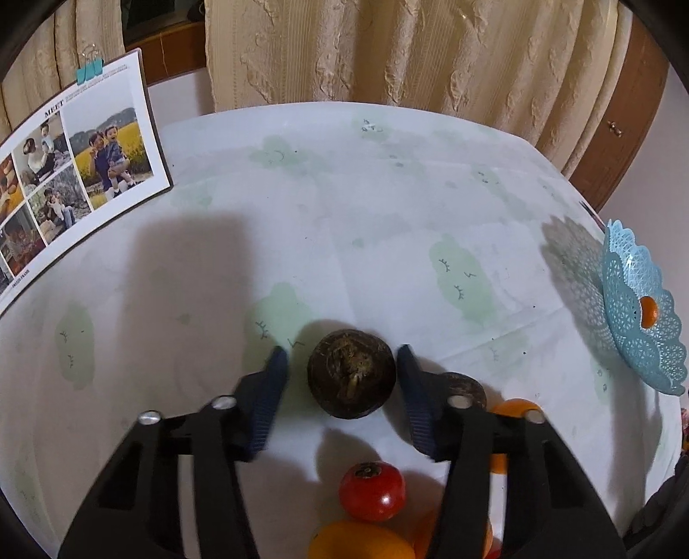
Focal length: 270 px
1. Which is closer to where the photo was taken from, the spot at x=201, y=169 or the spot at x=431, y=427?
spot at x=431, y=427
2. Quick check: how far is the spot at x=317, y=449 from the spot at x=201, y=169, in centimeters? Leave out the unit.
24.6
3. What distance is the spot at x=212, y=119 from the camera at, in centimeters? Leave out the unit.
22.9
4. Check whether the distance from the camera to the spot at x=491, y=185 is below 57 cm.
yes
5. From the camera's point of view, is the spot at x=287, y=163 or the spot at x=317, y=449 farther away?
spot at x=287, y=163
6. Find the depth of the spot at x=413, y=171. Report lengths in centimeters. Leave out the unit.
23.1
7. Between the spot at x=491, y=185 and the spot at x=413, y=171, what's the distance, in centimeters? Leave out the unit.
9.7
